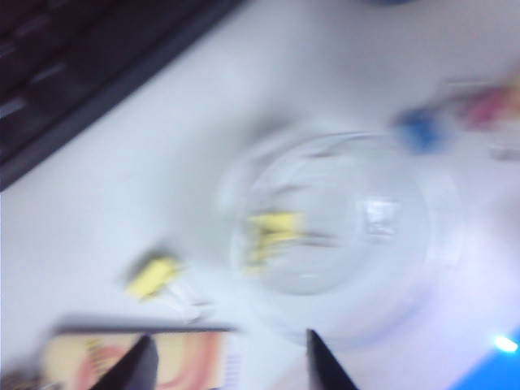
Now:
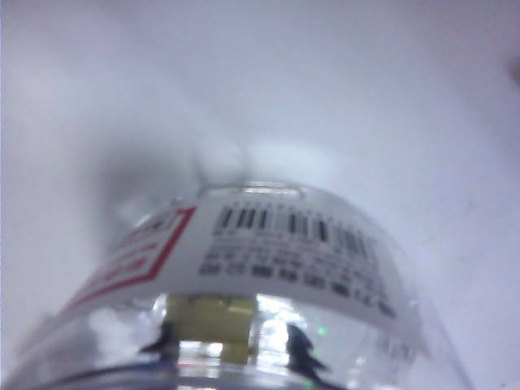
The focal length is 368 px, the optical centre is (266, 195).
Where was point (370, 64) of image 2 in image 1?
[331, 104]
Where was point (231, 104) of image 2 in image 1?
[279, 115]
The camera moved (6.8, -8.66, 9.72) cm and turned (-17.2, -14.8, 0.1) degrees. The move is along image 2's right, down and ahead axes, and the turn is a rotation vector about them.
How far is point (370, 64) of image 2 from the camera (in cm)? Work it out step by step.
In image 1: (331, 104)
Lens distortion: small
With the camera's turn undone = (331, 104) rotated by (17.2, 14.8, -0.1) degrees = (454, -44)
Shift in y = -44 − 64 = -108 px
Pixels from centre = -44 − 195 = -239 px
Depth = (focal length × move down − pixels from centre × move ahead) / shift = (368 × (-8.66) − (-239) × 9.72) / (-108) = (-3186.88 − (-2323.08)) / (-108) = -863.8 / (-108) = 8.0 cm
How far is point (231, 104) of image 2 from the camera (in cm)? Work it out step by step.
In image 1: (279, 115)
Lens distortion: small
With the camera's turn undone = (279, 115) rotated by (17.2, 14.8, -0.1) degrees = (386, -21)
Shift in x = 386 − 231 = 155 px
Pixels from centre = 386 − 266 = 120 px
Depth = (focal length × move right − pixels from centre × move ahead) / shift = (368 × 6.8 − 120 × 9.72) / 155 = (2502.4 − 1166.4) / 155 = 1336 / 155 = 8.6 cm
